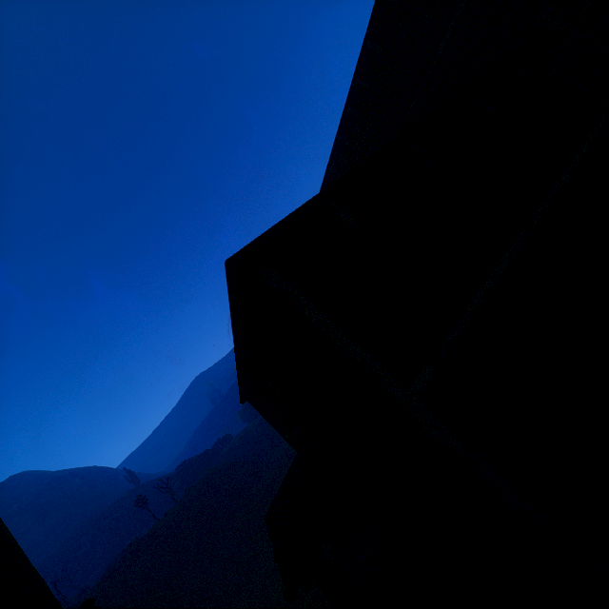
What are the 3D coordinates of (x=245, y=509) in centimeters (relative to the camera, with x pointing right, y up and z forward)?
(-504, -1737, 2580)

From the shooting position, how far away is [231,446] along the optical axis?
45.6 meters

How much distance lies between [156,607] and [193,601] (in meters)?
2.11

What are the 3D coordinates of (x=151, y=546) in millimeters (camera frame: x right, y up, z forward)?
(-12100, -19187, 24125)

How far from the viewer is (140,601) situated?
1850 cm

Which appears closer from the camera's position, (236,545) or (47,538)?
(236,545)

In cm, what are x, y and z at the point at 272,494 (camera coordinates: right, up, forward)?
(-252, -1498, 2403)

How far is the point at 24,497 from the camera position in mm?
59656

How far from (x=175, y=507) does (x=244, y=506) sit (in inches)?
314

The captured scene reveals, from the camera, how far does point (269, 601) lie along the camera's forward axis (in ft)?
47.6

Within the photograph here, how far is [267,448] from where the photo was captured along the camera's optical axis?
4138 centimetres

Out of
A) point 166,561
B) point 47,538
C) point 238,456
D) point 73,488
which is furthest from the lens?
point 73,488

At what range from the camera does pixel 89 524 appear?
4409cm

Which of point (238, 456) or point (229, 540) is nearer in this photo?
point (229, 540)

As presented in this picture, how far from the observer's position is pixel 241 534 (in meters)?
23.1

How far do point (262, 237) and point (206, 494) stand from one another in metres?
33.5

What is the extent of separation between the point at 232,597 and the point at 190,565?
4169mm

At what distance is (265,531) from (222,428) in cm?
6081

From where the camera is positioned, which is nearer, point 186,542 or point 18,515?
point 186,542

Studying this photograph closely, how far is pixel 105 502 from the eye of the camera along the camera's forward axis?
5491 centimetres

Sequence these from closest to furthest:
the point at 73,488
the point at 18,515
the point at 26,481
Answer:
the point at 18,515
the point at 73,488
the point at 26,481

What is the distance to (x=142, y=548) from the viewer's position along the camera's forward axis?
2447 centimetres

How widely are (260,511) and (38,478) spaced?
234 ft
